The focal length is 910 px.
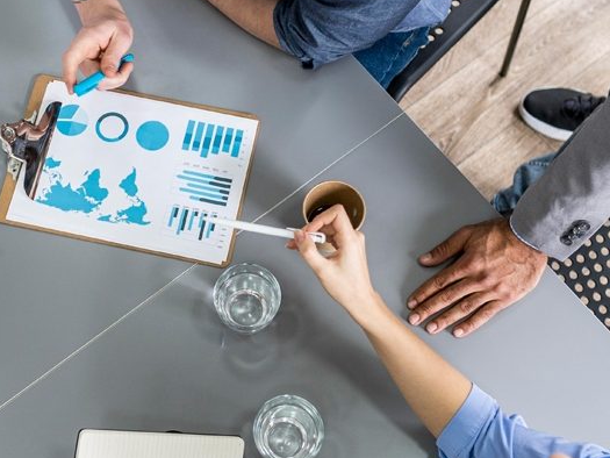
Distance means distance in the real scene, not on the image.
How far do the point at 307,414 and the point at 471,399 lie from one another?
0.23 metres

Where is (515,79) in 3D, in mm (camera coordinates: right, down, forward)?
(559, -401, 2488)

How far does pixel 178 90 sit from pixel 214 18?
0.48 feet

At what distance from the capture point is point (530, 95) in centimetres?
240

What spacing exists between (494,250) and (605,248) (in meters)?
0.47

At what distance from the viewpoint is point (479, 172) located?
2.41m

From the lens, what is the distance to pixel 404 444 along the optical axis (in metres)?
1.32

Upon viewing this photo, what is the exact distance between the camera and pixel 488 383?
135 centimetres

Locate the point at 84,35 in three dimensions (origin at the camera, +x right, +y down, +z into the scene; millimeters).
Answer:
(-345, -302, 1387)

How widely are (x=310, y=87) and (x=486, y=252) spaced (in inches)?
15.0

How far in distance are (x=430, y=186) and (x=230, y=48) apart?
1.29ft

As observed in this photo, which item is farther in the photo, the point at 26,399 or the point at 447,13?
the point at 447,13

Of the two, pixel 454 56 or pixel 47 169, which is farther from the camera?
pixel 454 56

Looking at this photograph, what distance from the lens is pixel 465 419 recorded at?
1243mm

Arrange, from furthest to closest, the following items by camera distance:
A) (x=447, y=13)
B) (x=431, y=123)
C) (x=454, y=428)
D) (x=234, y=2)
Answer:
(x=431, y=123), (x=447, y=13), (x=234, y=2), (x=454, y=428)

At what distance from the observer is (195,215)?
139 centimetres

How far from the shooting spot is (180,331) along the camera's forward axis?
4.40ft

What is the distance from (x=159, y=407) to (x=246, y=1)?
66cm

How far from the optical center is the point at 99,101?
1440 millimetres

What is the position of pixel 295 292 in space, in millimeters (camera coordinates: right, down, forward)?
(-15, 94, 1374)

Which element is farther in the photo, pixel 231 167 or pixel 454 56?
pixel 454 56

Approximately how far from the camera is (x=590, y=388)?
4.45 ft

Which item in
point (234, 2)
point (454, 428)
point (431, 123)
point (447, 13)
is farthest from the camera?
point (431, 123)
